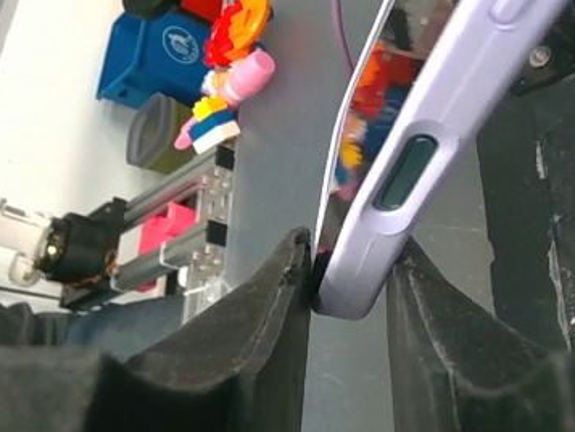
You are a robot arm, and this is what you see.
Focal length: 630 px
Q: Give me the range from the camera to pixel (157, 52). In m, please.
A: Around 2.261 m.
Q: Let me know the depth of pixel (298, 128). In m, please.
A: Looks like 0.754 m.
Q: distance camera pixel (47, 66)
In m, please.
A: 2.385 m.
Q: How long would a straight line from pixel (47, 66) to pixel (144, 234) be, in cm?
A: Close to 166.6 cm.
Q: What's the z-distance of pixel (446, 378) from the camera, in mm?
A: It's roughly 65 mm from the lens.
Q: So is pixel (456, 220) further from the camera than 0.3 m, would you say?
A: yes
